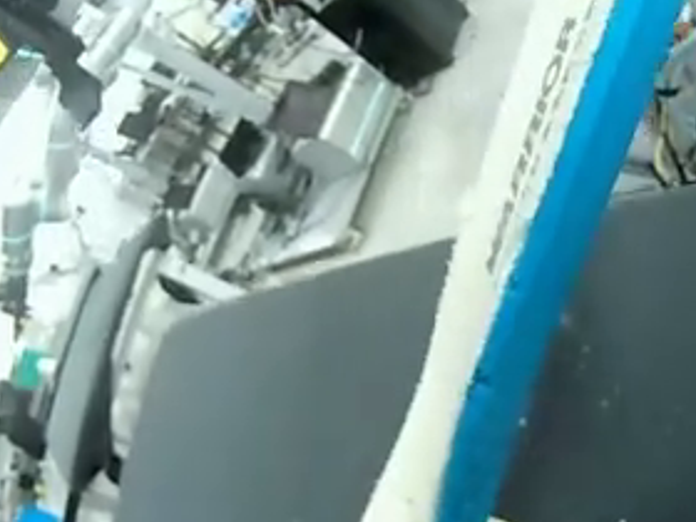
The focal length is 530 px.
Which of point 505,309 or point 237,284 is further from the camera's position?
point 237,284

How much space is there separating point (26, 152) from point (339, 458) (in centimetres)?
139.2

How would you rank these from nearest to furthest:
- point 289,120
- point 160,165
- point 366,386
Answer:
point 366,386
point 289,120
point 160,165

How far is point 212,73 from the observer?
80.58 inches

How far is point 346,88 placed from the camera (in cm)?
199.2

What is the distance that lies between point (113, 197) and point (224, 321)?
4.416 m

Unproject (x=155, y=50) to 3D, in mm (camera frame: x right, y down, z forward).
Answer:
(-796, -859, 1903)

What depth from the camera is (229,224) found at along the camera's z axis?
326.5cm

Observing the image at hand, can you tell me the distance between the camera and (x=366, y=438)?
25.1cm

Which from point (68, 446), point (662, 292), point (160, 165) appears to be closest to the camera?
point (662, 292)

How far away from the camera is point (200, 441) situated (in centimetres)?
42.2

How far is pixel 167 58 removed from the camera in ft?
6.374

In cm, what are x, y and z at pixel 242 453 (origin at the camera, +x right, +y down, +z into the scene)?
(-7.9, 13.2, 35.0)

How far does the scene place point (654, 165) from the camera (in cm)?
81.4

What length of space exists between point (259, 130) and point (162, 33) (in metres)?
0.736

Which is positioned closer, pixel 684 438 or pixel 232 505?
pixel 684 438

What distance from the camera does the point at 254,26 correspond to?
2.210 metres

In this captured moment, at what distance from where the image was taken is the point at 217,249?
3.205 meters

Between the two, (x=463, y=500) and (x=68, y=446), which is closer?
(x=463, y=500)

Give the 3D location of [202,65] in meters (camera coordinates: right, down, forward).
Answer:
(-0.621, -0.816, 2.022)

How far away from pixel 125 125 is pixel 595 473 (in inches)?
155.57

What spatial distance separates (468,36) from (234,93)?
1013mm

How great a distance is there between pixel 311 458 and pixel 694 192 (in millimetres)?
235
